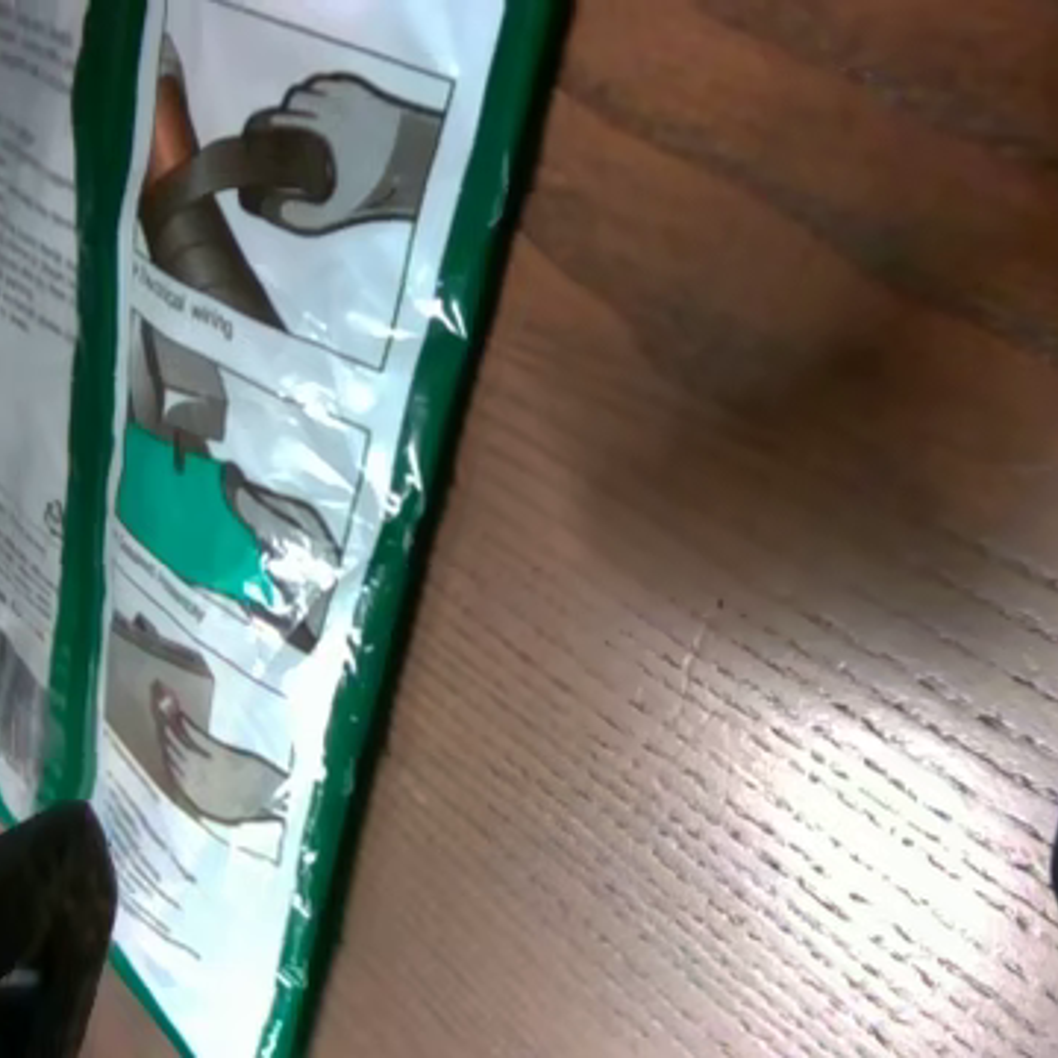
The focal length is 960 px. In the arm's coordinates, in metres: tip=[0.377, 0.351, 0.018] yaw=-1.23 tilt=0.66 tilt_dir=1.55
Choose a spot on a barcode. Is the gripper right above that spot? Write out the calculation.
Barcode: pixel (7, 692)
Going straight down, the gripper lands at: (719, 758)
Gap right in the image ≈ -0.180 m
Gap up in the image ≈ -0.032 m (measured in the arm's xy plane; from this camera angle, the point appears above the landing spot)
Image right, in the arm's axes = (cos(yaw), sin(yaw)) = (cos(-1.23), sin(-1.23)) = (0.334, -0.942)
Image up, in the arm's axes = (-sin(yaw), cos(yaw)) = (0.942, 0.334)
Move = gap right * image right + gap up * image up = -0.180 * (0.334, -0.942) + (-0.032) * (0.942, 0.334) = (-0.090, 0.159) m
New position = tip + move = (0.377, 0.351) + (-0.090, 0.159) = (0.287, 0.510) m
Distance to move = sqrt((-0.090)^2 + 0.159^2) = 0.183 m
Lined up (within 0.02 m)? 0.183 >= 0.02, so no
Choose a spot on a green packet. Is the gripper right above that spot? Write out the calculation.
Green packet: pixel (248, 151)
Going straight down, the gripper lands at: (719, 758)
Gap right in the image ≈ -0.066 m
Gap up in the image ≈ 0.077 m
Image right, in the arm's axes = (cos(yaw), sin(yaw)) = (cos(-1.23), sin(-1.23)) = (0.334, -0.942)
Image up, in the arm's axes = (-sin(yaw), cos(yaw)) = (0.942, 0.334)
Move = gap right * image right + gap up * image up = -0.066 * (0.334, -0.942) + 0.077 * (0.942, 0.334) = (0.050, 0.088) m
New position = tip + move = (0.377, 0.351) + (0.050, 0.088) = (0.427, 0.439) m
Distance to move = sqrt(0.050^2 + 0.088^2) = 0.101 m
Lined up (within 0.02 m)? 0.101 >= 0.02, so no
